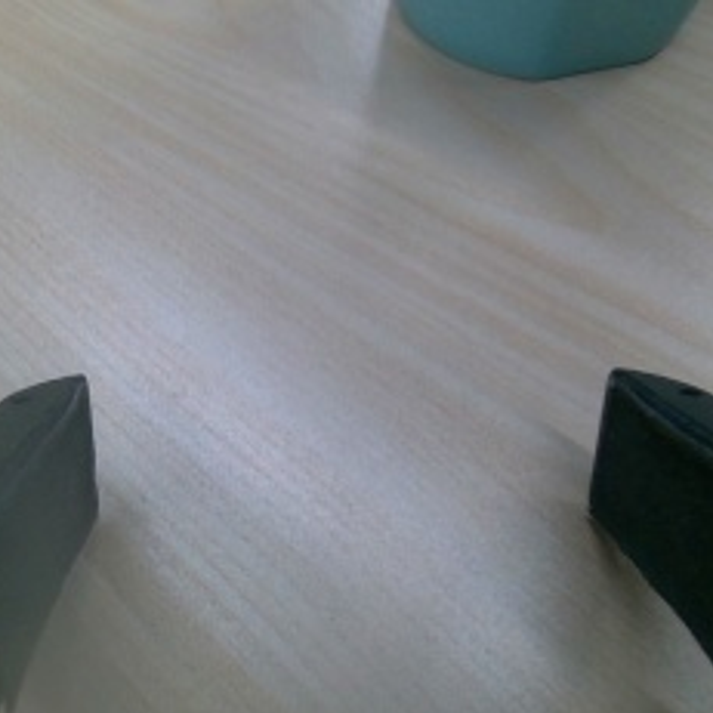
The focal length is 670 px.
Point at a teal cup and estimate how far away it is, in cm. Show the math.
Position in the image: (535, 38)
Endpoints: (424, 40), (671, 40)
Span in pixels = 671 - 424 = 247 px
Physical span ≈ 5.5 cm
Depth = focal length · physical span / span in pixels = 670 · 5.5 / 247 = 14.9 cm
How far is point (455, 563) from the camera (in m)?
0.100
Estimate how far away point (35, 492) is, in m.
0.074
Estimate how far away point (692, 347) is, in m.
0.116
